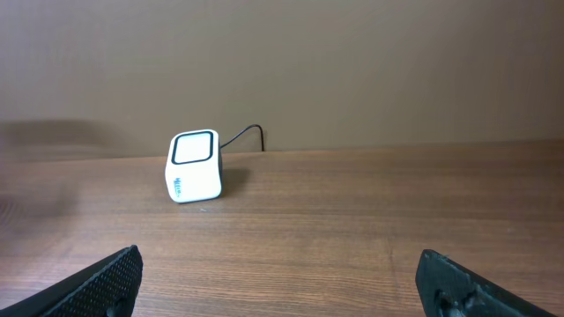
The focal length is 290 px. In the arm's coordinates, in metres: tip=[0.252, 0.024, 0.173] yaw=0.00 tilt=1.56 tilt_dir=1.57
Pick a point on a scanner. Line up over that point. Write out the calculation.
Scanner: at (195, 165)
Going straight down, the gripper lands: below the image
Gap right in the image ≈ -0.155 m
Gap up in the image ≈ 0.353 m
Image right, in the arm's axes = (cos(yaw), sin(yaw)) = (cos(0.00), sin(0.00)) = (1.000, 0.000)
Image up, in the arm's axes = (-sin(yaw), cos(yaw)) = (0.000, 1.000)
Move = gap right · image right + gap up · image up = -0.155 · (1.000, 0.000) + 0.353 · (0.000, 1.000) = (-0.155, 0.353) m
Goal = tip + move = (0.252, 0.024) + (-0.155, 0.353) = (0.097, 0.377) m
Length of the move = √((-0.155)² + 0.353²) = 0.386 m
Lined up before moving (within 0.02 m)? 0.386 ≥ 0.02, so no
